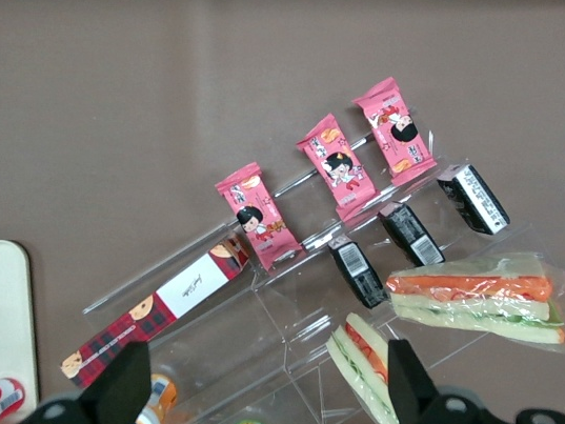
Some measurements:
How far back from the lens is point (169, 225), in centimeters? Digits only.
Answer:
57.0
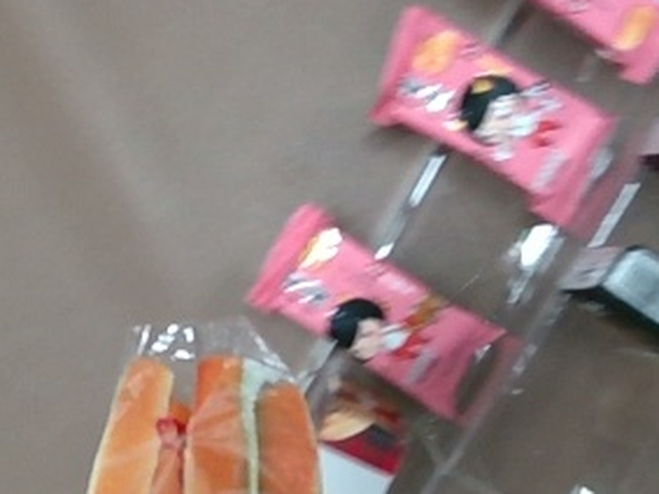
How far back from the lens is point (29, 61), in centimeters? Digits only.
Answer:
53.2
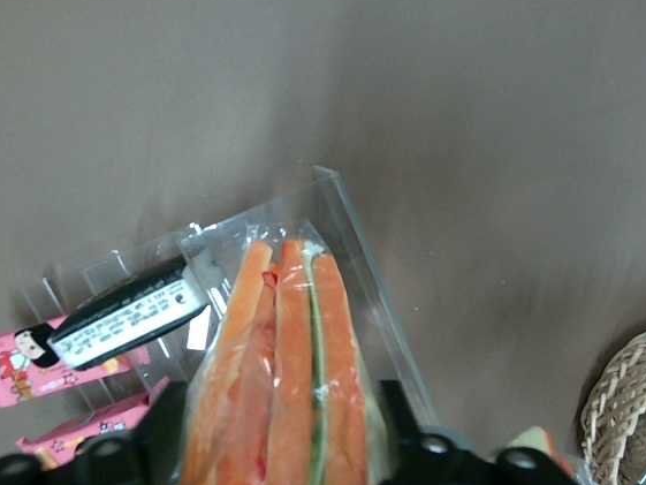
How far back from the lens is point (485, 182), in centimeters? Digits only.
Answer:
35.3
